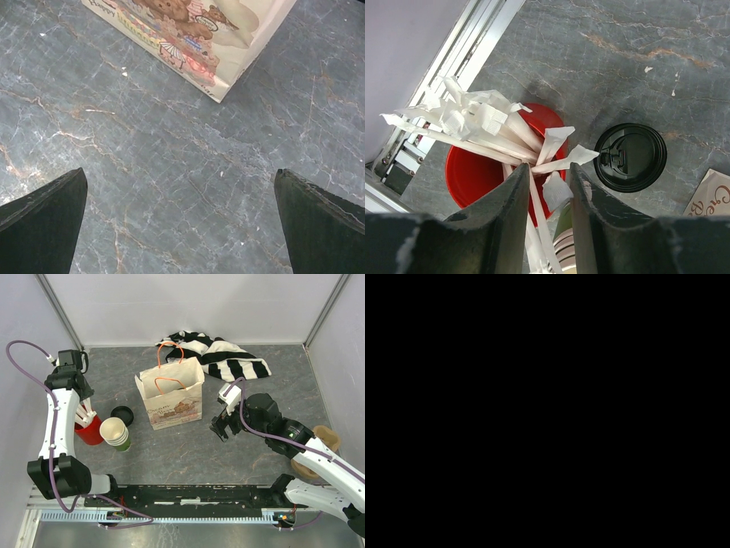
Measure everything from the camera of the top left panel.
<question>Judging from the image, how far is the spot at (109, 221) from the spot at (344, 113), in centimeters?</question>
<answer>The distance is about 30.6 centimeters.</answer>
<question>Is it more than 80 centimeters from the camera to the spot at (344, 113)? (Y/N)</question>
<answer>N</answer>
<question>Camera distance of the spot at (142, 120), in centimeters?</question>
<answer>38.7 centimeters, roughly.</answer>
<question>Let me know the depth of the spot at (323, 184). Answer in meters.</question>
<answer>The spot at (323, 184) sits about 0.387 meters away.</answer>
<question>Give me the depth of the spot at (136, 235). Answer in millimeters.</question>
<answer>The depth is 361 millimeters.</answer>
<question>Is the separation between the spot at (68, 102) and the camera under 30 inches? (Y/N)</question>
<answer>Y</answer>
